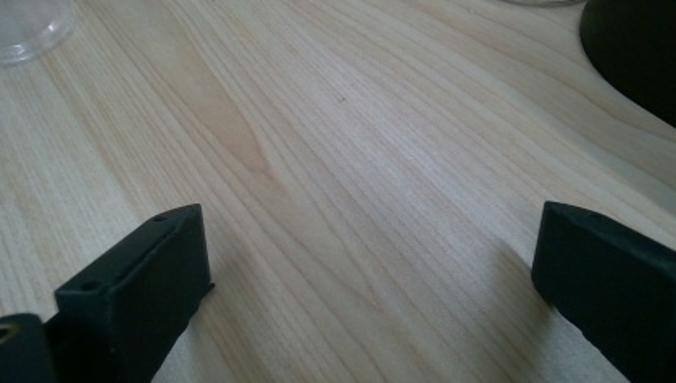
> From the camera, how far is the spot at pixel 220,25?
5.7 inches
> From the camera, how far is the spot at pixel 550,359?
3.4 inches
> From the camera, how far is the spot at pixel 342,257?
3.9 inches
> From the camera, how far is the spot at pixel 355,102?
4.9 inches
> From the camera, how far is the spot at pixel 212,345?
3.5 inches
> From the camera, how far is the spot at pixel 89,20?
5.8 inches
